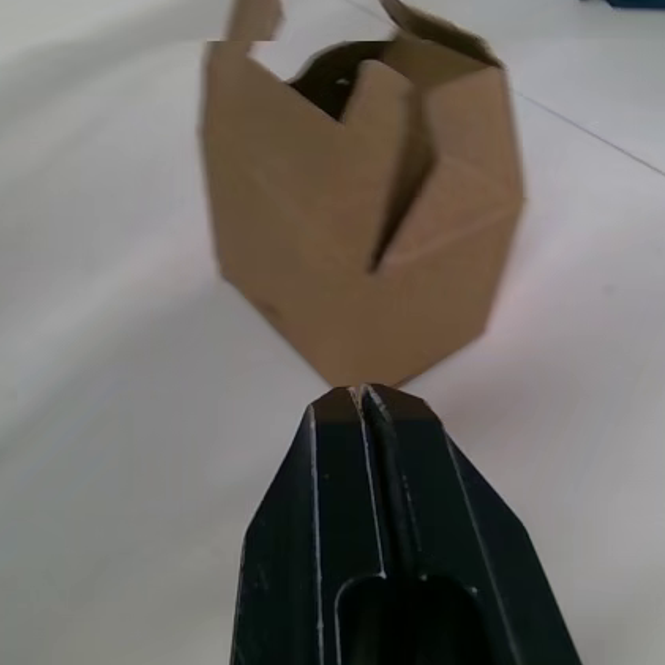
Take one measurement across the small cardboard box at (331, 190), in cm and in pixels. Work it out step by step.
Actual span ≈ 11.1 cm
Opposite edges: (209, 190), (522, 190)
Span in pixels = 522 − 209 = 313 px
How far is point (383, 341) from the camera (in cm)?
20.5
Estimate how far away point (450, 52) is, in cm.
17.3
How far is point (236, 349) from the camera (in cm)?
24.0
